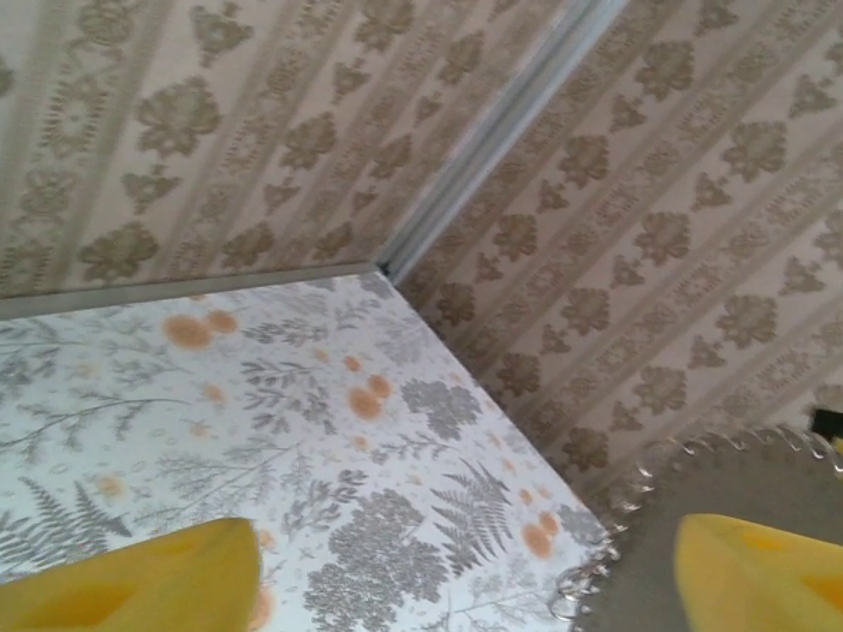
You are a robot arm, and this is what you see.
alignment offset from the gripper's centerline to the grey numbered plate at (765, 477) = 115 mm right, 66 mm down
